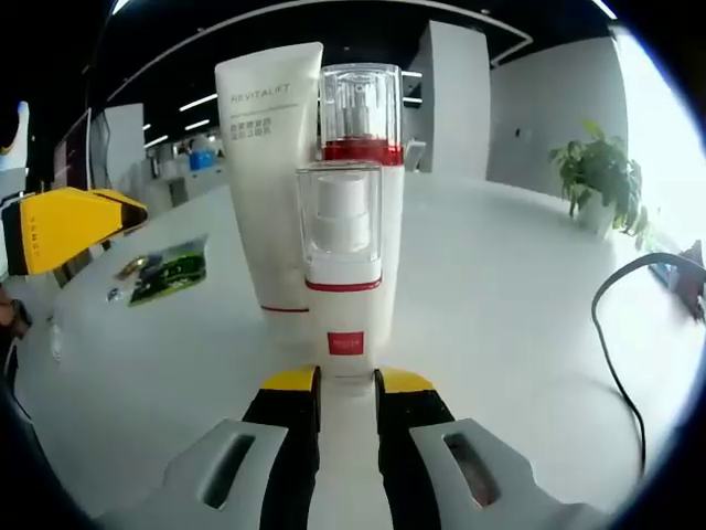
The real-world distance between the white bench at pixel x=530, y=364 and the small pump bottle at pixel x=344, y=276 is approximately 16.0 cm.
The real-world distance between point x=412, y=87 and point x=414, y=182 is approximately 495.2 cm.
The real-world distance between point x=273, y=381 and point x=360, y=72 is approximately 14.1 cm.
The real-world distance between point x=483, y=296 and point x=324, y=390 is approximately 17.0 cm.
The distance from the camera to the white bench at pixel x=530, y=364 is 12.5 cm.
Measured from the camera, the closer of point x=324, y=390 and the small pump bottle at pixel x=344, y=276 is the small pump bottle at pixel x=344, y=276.
